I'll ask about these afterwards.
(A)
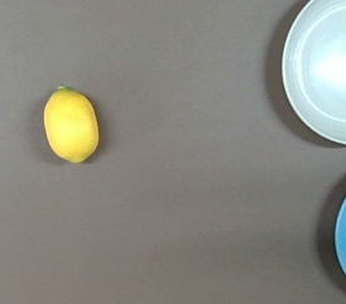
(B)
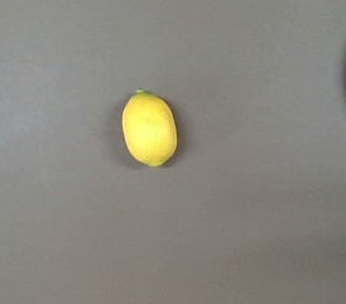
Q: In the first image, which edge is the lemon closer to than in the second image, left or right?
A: left
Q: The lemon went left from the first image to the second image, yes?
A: no
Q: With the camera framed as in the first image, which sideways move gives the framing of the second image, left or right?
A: left
